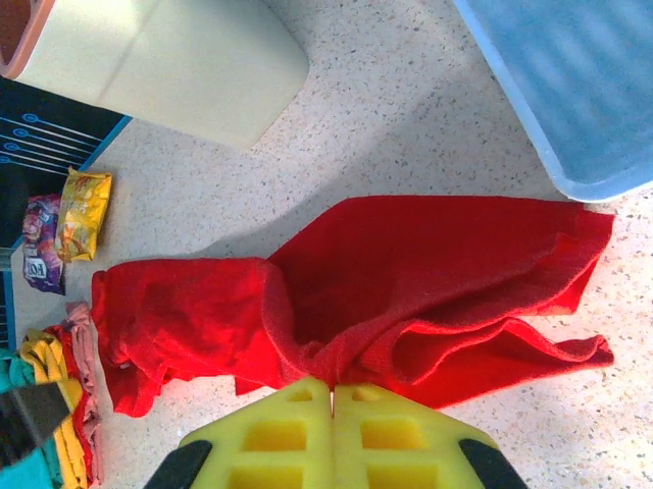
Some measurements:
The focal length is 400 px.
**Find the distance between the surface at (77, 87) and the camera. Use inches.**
approx. 11 in

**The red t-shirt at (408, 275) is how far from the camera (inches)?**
approx. 11 in

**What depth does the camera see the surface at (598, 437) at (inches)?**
approx. 9 in

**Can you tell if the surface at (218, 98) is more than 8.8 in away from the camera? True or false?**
true

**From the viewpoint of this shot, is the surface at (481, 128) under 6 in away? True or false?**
false

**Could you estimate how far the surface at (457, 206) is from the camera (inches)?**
approx. 10 in

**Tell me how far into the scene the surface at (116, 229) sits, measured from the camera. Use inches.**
approx. 22 in

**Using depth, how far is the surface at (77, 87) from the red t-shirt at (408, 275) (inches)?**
approx. 10 in

